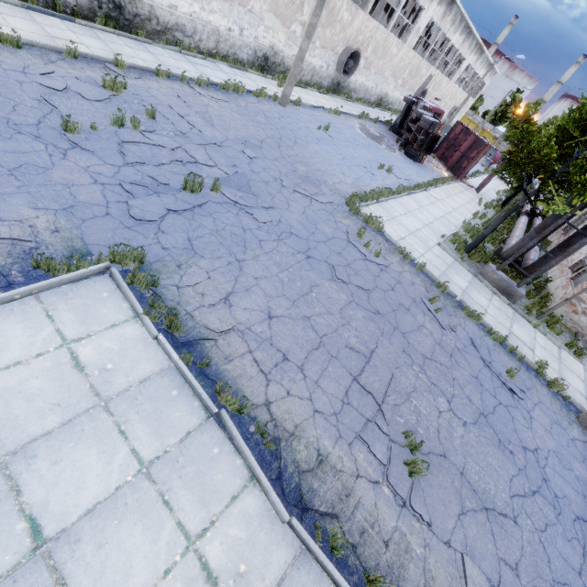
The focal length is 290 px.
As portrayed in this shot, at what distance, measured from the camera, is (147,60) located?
11961 mm

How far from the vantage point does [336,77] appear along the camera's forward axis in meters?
24.2

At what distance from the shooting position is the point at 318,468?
4434 mm

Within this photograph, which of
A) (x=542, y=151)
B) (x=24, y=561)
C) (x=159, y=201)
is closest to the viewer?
(x=24, y=561)

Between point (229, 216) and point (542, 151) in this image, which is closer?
point (229, 216)

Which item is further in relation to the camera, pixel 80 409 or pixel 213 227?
pixel 213 227

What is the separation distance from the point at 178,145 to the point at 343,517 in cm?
972

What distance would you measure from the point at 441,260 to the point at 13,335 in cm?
1275

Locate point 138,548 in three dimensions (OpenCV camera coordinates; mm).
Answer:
(-1635, 2693, 3105)

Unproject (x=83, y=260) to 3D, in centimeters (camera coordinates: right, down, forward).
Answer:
(-356, -55, 496)

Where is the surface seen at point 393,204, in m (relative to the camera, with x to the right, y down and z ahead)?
(4.63, -4.12, 13.65)

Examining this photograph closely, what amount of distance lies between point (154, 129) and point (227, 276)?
566cm

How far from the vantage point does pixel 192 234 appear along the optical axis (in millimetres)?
6531

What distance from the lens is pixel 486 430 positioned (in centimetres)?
659

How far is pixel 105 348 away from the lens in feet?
13.9

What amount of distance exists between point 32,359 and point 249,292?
3531mm

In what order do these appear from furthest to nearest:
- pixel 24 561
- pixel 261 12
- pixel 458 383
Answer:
pixel 261 12, pixel 458 383, pixel 24 561

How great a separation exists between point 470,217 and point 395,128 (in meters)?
12.6

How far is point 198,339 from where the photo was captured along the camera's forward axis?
16.0 feet

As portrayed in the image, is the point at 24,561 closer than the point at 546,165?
Yes

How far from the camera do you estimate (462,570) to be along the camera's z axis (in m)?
4.41

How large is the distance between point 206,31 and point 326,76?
11.5 metres

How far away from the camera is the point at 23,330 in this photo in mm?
3926
